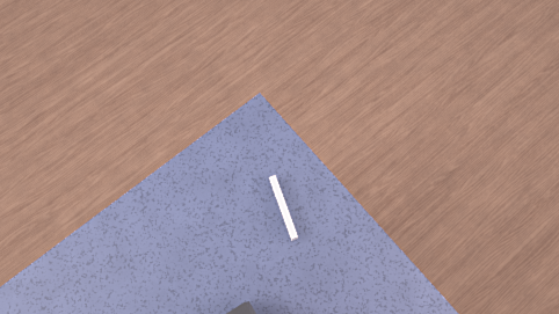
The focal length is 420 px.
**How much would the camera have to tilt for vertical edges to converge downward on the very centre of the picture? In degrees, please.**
19°

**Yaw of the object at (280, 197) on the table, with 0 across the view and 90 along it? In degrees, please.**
71°

